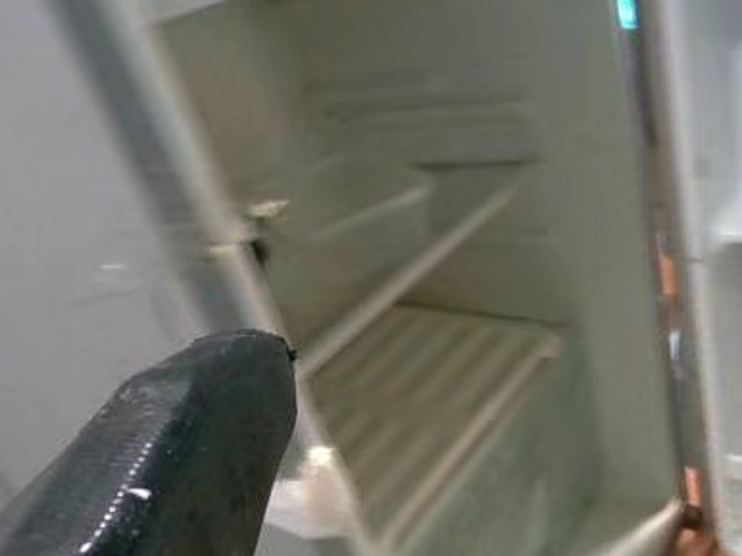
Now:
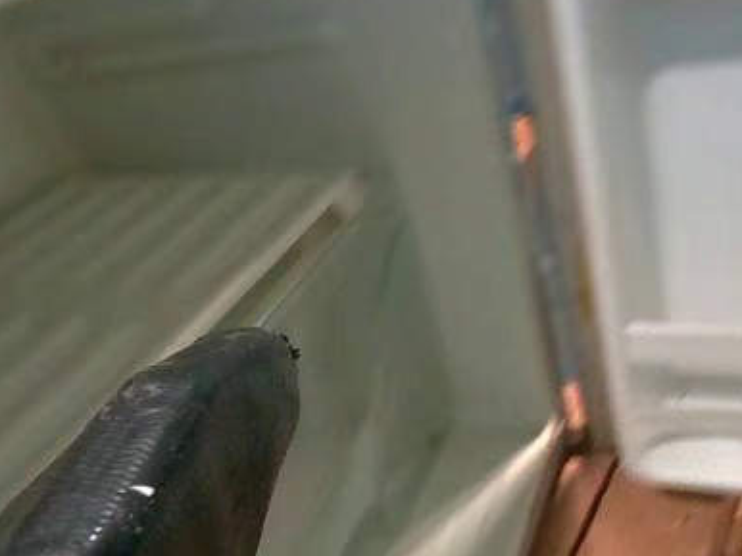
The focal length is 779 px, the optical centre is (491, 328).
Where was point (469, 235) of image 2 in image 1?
[629, 370]
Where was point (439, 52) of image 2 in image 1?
[622, 260]
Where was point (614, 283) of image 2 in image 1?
[720, 431]
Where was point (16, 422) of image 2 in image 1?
[373, 482]
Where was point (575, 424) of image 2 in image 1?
[693, 503]
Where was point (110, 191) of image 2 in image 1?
[398, 318]
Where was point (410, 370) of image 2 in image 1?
[577, 453]
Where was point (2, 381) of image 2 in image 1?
[361, 455]
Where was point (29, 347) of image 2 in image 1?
[371, 433]
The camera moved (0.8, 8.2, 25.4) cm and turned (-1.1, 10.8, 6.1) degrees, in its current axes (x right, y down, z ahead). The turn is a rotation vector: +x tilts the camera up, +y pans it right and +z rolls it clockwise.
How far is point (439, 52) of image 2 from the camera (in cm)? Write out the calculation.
Same point in image 1: (622, 260)
Lens distortion: small
Corrected for the turn = (622, 260) rotated by (1.1, -10.8, -6.1) degrees = (466, 240)
Shift in y = 240 - 52 = 188 px
Pixels from centre = 240 - 328 = -88 px
Depth = (focal length · move down - pixels from centre · move ahead) / shift = (779 · 8.2 - (-88) · 25.4) / 188 = (6387.8 - (-2235.2)) / 188 = 8623 / 188 = 45.9 cm
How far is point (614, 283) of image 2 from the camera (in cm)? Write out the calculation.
Same point in image 1: (720, 431)
Lens distortion: small
Corrected for the turn = (720, 431) rotated by (1.1, -10.8, -6.1) degrees = (575, 396)
Shift in y = 396 - 283 = 113 px
Pixels from centre = 396 - 328 = 68 px
Depth = (focal length · move down - pixels from centre · move ahead) / shift = (779 · 8.2 - 68 · 25.4) / 113 = (6387.8 - 1727.2) / 113 = 4660.6 / 113 = 41.2 cm
